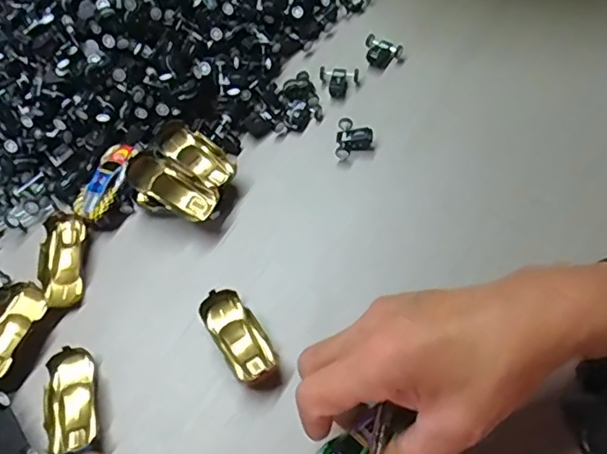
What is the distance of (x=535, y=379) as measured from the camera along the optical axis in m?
0.244

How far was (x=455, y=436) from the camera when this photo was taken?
0.808 ft

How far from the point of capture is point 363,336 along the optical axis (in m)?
0.261

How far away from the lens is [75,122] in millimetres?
417

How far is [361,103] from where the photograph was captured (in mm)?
453

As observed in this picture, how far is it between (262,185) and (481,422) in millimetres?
233

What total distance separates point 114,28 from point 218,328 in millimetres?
239

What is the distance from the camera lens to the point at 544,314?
0.246 metres

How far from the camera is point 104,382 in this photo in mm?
345

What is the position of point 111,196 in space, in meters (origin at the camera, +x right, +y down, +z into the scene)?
(-0.135, -0.021, 0.395)

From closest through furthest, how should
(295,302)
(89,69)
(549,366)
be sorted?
(549,366)
(295,302)
(89,69)

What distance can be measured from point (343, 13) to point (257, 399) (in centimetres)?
34.4

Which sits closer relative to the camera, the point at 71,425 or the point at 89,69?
the point at 71,425

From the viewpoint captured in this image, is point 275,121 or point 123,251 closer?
point 123,251

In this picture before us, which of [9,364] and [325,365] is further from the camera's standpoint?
[9,364]

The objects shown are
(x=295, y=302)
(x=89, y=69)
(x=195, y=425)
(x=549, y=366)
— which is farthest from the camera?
(x=89, y=69)

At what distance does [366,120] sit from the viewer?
436mm

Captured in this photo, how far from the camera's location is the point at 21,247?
0.403m

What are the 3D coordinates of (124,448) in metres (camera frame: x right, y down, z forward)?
(-0.102, 0.127, 0.321)

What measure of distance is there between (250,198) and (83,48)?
176 mm

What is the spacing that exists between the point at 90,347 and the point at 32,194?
0.135 m

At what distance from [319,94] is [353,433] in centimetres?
27.1

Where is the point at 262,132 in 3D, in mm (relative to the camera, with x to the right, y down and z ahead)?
(-32, -73, 436)
